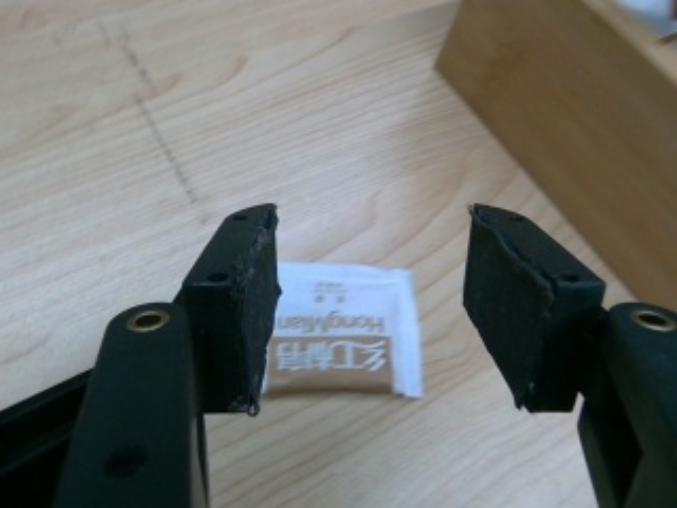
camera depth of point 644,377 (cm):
6.0
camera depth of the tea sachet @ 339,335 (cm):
17.0
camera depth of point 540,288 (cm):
7.7
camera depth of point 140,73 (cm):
21.0
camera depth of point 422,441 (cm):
15.8
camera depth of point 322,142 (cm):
20.9
